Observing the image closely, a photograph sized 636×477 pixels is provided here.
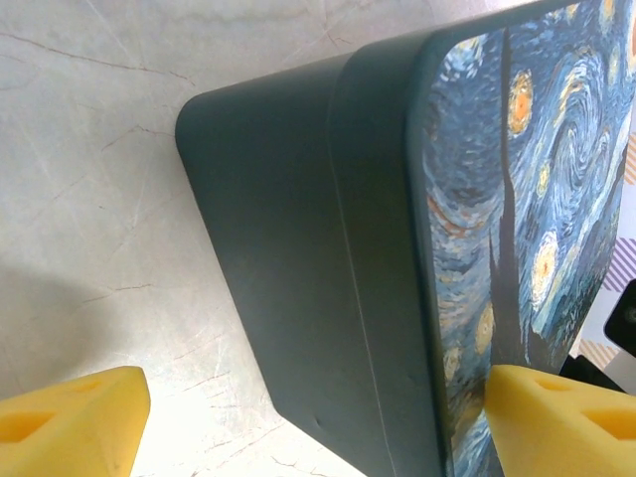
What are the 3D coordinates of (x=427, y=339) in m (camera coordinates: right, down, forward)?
(0.021, 0.018, 0.070)

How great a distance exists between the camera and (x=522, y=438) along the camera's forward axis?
0.079 metres

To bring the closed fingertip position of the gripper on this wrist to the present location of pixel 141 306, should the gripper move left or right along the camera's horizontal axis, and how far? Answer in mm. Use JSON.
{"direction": "left", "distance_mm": 48}

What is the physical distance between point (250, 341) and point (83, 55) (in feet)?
0.309

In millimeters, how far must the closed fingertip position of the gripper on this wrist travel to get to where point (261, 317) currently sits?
31

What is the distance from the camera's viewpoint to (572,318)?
150 millimetres

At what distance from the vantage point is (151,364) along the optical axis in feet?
0.365

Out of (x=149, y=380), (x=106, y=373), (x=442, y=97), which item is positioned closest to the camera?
(x=442, y=97)

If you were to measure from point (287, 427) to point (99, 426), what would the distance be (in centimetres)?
9.6

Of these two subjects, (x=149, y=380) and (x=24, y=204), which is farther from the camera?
(x=149, y=380)

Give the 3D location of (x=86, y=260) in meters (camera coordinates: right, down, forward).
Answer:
(-0.056, 0.005, 0.095)

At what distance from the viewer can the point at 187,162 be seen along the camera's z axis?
0.106 m

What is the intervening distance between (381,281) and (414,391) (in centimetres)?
2.5

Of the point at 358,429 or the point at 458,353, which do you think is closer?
the point at 458,353

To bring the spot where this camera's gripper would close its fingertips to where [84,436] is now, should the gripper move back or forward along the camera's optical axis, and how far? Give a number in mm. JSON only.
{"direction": "back", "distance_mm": 23}

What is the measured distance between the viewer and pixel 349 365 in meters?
0.092

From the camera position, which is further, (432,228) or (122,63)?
(122,63)

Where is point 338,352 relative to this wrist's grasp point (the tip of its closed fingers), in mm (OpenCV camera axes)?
(5, -8, 0)

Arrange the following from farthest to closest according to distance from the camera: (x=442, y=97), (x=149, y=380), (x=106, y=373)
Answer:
(x=149, y=380), (x=106, y=373), (x=442, y=97)

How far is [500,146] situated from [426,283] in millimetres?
34

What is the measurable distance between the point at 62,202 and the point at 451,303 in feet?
0.289

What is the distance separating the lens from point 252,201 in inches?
3.58

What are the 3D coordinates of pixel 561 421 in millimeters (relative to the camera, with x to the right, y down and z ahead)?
(43, 31, 66)

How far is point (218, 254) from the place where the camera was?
0.119 m

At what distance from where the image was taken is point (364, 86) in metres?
0.061

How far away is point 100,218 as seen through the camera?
3.78 inches

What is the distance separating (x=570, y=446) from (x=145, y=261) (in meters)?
0.102
